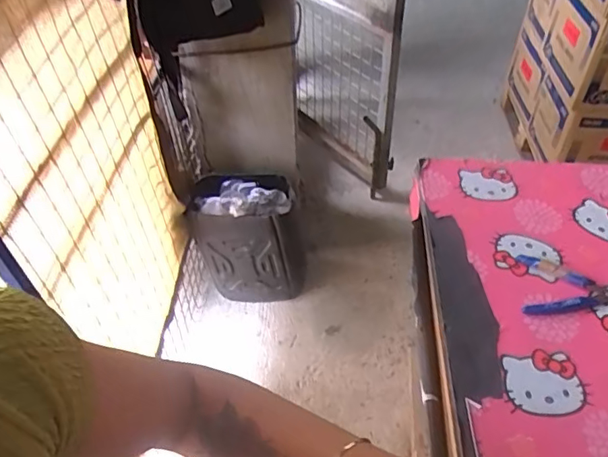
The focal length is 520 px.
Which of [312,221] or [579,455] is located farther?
[312,221]

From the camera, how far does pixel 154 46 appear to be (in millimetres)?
1412

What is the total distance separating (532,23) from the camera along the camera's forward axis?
2.46 m

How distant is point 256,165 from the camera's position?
5.728ft

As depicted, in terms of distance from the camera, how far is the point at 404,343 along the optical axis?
1.58 m

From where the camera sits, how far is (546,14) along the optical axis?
223.1 centimetres

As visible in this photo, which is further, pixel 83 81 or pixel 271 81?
pixel 271 81

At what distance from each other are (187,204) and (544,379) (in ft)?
4.01

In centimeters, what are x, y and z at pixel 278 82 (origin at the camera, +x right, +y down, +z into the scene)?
(-6.6, -40.1, 152.3)

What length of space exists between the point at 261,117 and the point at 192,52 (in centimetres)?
28.6

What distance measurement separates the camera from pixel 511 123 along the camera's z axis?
2.61m

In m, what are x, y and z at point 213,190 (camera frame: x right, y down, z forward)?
(-0.265, -0.106, 1.605)

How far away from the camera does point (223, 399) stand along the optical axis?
416 mm

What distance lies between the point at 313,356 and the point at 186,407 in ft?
4.05

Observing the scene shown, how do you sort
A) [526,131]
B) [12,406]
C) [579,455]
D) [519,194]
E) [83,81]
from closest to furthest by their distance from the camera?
[12,406], [579,455], [519,194], [83,81], [526,131]

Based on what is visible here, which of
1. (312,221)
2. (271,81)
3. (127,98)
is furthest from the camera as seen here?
(312,221)

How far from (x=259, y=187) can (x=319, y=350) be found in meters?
0.54

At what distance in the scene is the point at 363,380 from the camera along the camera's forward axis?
1537mm

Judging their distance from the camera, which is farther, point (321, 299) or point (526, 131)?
point (526, 131)

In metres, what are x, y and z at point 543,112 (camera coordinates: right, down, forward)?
(1.001, -0.477, 2.138)

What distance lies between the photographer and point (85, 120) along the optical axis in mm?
992

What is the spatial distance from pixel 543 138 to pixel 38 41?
1.92 meters

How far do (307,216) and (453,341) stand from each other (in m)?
1.52
